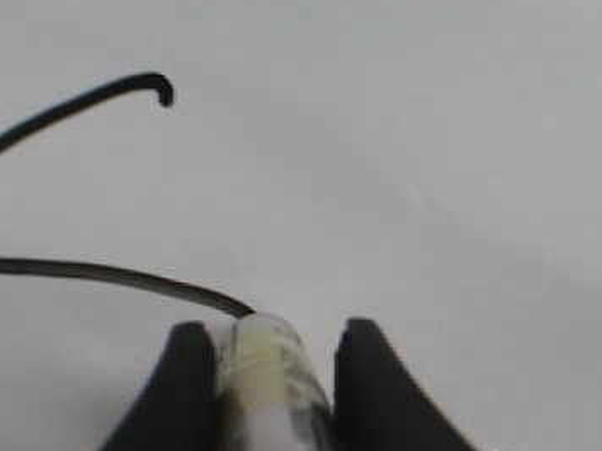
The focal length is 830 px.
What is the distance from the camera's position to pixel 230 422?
0.09m

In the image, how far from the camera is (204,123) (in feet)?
0.59

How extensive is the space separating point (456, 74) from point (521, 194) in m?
0.03

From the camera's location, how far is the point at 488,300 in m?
0.18

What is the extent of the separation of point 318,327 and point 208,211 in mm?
35

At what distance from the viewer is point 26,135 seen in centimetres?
18.1

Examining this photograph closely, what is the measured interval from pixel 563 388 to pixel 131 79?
0.373 ft

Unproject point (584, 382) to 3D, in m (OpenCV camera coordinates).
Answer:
(0.059, 0.033, 0.181)

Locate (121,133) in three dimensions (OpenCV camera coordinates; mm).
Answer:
(-39, -20, 180)

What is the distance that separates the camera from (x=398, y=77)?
0.18m

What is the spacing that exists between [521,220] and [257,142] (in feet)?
0.20

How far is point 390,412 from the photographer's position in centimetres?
9.1

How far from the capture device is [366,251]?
0.18m

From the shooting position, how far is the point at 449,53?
0.18 meters

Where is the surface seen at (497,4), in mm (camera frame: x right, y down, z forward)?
(43, -48, 180)

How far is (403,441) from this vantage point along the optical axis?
85 mm

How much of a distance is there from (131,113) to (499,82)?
0.08 meters

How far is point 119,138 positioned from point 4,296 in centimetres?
4.3
